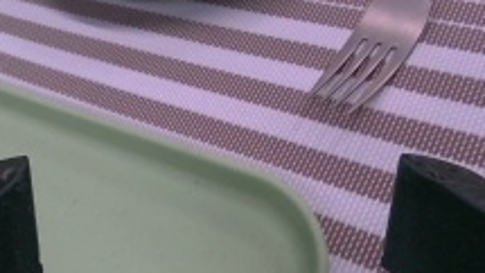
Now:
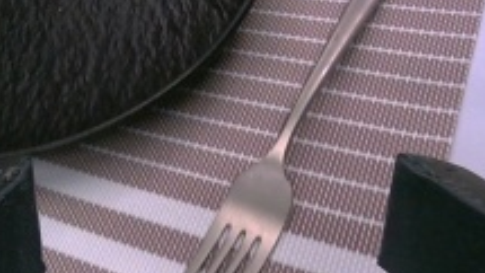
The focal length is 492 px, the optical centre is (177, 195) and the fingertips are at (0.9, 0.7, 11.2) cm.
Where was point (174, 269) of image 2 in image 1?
[312, 74]
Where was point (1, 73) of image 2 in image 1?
out of view
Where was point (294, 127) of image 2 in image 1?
out of view
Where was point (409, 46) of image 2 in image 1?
out of view
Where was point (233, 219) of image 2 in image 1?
[369, 35]
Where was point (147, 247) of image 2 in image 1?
[287, 58]
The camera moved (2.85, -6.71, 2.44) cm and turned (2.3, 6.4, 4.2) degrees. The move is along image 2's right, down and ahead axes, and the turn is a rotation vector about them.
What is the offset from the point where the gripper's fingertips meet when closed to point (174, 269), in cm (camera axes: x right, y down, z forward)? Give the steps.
Match in image 1: (312, 74)
Lens distortion: small
Corrected for the turn = (312, 74) rotated by (-2.3, -6.4, -4.2) degrees = (245, 90)
Parallax in y = 90 - 269 = -179 px
Pixels from centre = 90 - 195 = -105 px
Depth = (focal length * move down - pixels from centre * move ahead) / parallax = (492 * (-6.71) - (-105) * 2.44) / (-179) = (-3301.32 - (-256.2)) / (-179) = -3045.12 / (-179) = 17.0 cm
Right of the camera = (x - centre x) * depth / focal length = (174 - 177) * 17.0 / 492 = -0.1 cm
Down from the camera = (y - centre y) * depth / focal length = (269 - 195) * 17.0 / 492 = 2.6 cm
Offset = (right, down, depth) - fingertips = (-0.1, 2.6, 17.0) - (0.9, 0.7, 11.2) = (-1.0, 1.9, 5.8) cm
Between the fingers? no
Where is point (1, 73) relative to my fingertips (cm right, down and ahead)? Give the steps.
Match in image 1: out of view, so can't triangulate
Estimated depth ≈ 22.6 cm
Right of the camera = (x - centre x) * depth / focal length = (1 - 177) * 22.6 / 492 = -8.1 cm
Down from the camera = (y - centre y) * depth / focal length = (73 - 195) * 22.6 / 492 = -5.6 cm
Offset = (right, down, depth) - fingertips = (-8.1, -5.6, 22.6) - (0.9, 0.7, 11.2) = (-9.0, -6.3, 11.4) cm
Between the fingers? no
